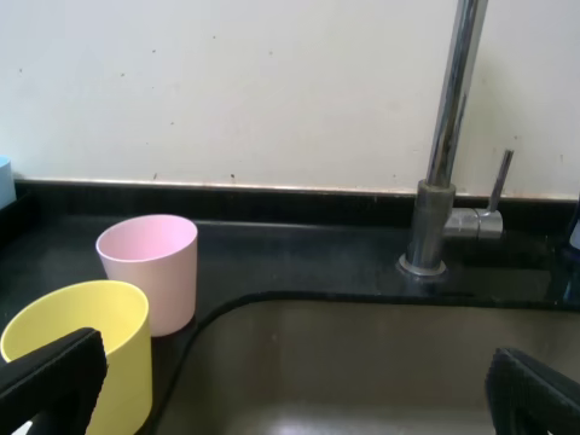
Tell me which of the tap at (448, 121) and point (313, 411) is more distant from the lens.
point (313, 411)
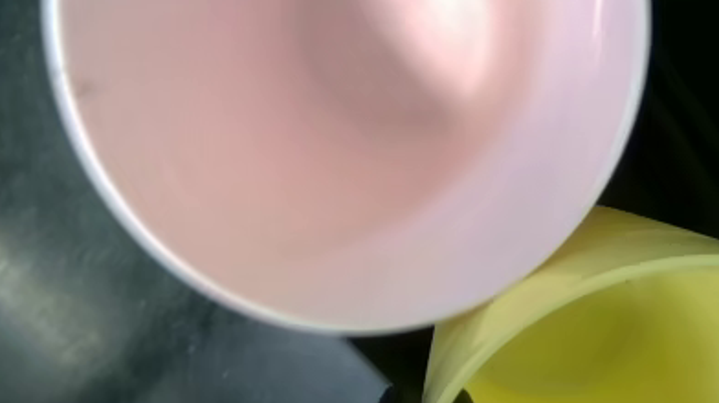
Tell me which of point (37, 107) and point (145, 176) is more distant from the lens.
point (37, 107)
